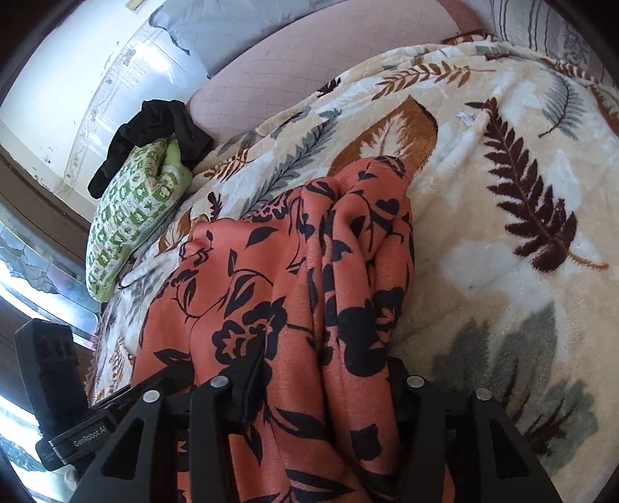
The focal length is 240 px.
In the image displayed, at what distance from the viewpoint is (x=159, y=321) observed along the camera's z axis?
153 mm

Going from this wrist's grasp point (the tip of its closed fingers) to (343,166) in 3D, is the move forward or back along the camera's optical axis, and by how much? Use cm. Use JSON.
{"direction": "forward", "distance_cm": 10.0}

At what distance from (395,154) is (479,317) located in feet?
0.552

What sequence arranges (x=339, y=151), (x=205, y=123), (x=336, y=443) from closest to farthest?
1. (x=336, y=443)
2. (x=339, y=151)
3. (x=205, y=123)

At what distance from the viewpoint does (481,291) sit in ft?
0.351

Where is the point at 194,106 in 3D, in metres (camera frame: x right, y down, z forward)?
(-0.283, -0.397, 0.409)

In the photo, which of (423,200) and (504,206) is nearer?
(504,206)

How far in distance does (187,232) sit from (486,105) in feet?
1.557

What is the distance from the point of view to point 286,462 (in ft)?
0.190

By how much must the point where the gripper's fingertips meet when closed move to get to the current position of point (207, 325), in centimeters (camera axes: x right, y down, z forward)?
(-6.8, -0.3, 0.8)

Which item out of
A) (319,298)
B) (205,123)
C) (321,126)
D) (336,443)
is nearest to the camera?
(336,443)

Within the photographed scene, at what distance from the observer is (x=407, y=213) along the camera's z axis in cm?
12.0

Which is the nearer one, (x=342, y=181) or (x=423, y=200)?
(x=342, y=181)

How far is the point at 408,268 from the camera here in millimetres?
104

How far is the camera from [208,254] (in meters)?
0.187

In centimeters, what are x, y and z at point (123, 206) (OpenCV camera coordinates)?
(-43.5, -15.2, 39.7)

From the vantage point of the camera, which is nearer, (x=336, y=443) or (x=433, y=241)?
(x=336, y=443)

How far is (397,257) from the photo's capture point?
103 mm

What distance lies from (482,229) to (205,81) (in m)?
0.833

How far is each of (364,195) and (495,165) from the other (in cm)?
13.2

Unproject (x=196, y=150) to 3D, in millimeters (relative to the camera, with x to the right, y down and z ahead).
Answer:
(-264, -276, 435)

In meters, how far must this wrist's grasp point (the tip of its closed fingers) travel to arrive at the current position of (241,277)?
0.057

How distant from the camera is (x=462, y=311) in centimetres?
10.9

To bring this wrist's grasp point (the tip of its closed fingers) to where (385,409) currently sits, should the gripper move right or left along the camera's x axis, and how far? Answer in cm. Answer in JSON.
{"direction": "right", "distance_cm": 2.2}

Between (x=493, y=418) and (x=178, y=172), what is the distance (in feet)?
1.870

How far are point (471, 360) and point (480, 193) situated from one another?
0.381 feet

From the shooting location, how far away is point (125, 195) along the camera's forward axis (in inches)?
15.35
